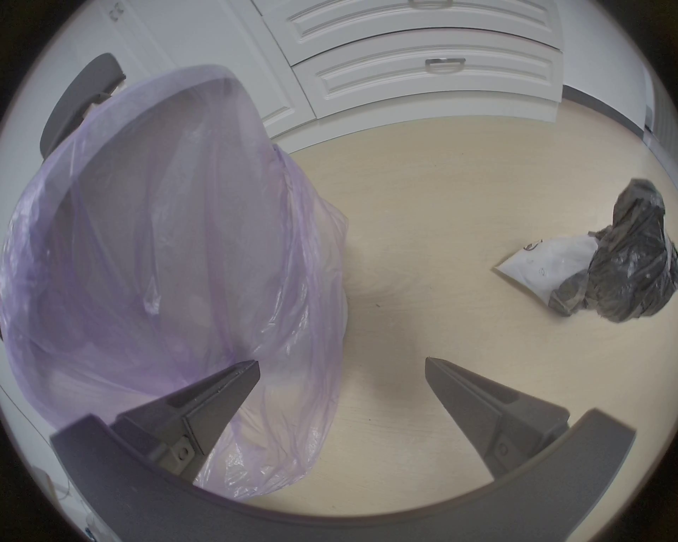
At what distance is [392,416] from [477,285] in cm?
17.5

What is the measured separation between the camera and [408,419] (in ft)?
0.49

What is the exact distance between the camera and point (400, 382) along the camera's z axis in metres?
0.17

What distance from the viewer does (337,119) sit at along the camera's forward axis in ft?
1.56

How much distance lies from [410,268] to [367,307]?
0.250ft

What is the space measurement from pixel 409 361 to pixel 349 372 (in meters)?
0.07

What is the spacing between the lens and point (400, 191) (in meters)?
0.30

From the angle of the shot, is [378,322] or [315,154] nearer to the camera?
[378,322]

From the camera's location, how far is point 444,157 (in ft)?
1.02

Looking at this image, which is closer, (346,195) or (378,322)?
(378,322)

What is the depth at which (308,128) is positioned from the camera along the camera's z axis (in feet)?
1.69

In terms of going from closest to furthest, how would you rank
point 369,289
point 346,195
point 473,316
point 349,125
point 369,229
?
1. point 473,316
2. point 369,289
3. point 369,229
4. point 346,195
5. point 349,125

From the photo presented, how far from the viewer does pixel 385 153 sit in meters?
0.39

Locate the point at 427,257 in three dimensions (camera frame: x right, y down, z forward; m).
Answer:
(0.118, -0.018, 0.228)

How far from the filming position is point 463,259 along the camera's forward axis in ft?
0.68

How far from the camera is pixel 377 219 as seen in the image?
0.29 m

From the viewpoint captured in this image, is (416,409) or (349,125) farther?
(349,125)

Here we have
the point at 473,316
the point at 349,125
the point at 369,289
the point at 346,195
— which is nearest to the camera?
the point at 473,316

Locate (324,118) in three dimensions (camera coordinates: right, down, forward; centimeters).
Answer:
(-4.5, -48.7, 47.7)

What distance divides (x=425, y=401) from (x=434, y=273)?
5.83 inches

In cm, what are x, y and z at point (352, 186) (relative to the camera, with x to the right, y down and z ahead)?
(2.8, -17.6, 36.0)

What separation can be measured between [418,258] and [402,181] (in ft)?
0.57

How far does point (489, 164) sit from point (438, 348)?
1.170ft
